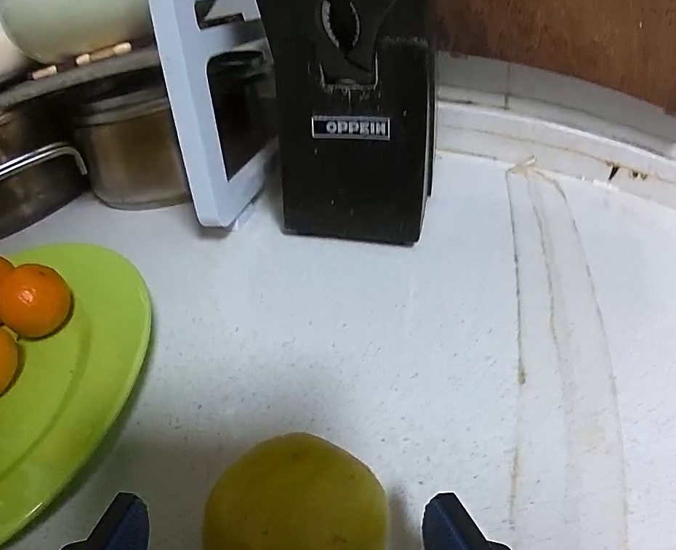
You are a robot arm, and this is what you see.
point column 485, row 32 to point column 304, row 537 straight line (inches)	14
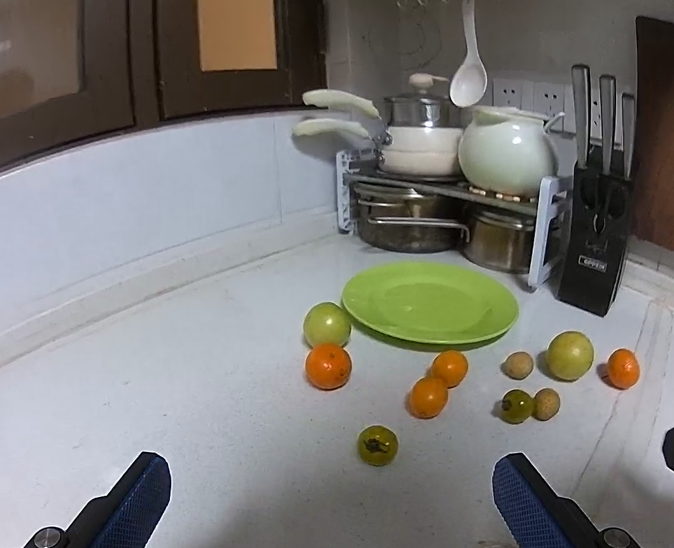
point column 282, row 90 to point column 237, row 316 straight line (inches)	18
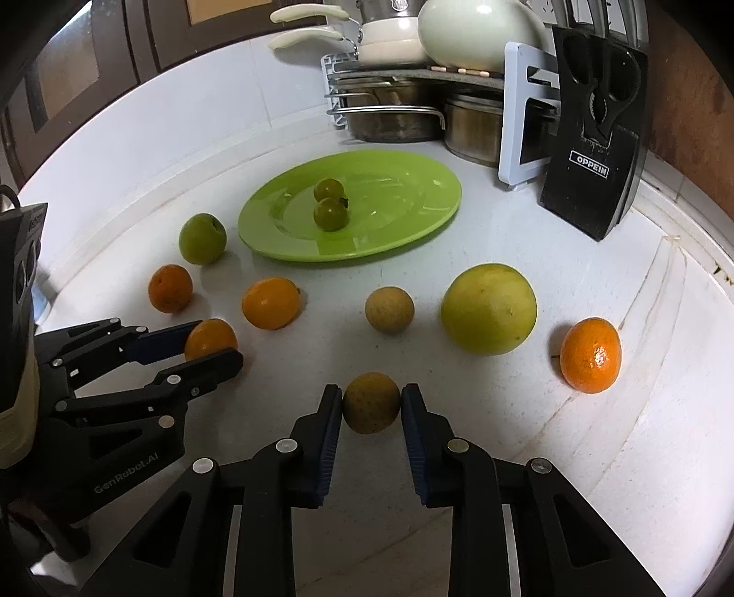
point column 143, row 228 to point column 556, row 450 straight line (inches)	23
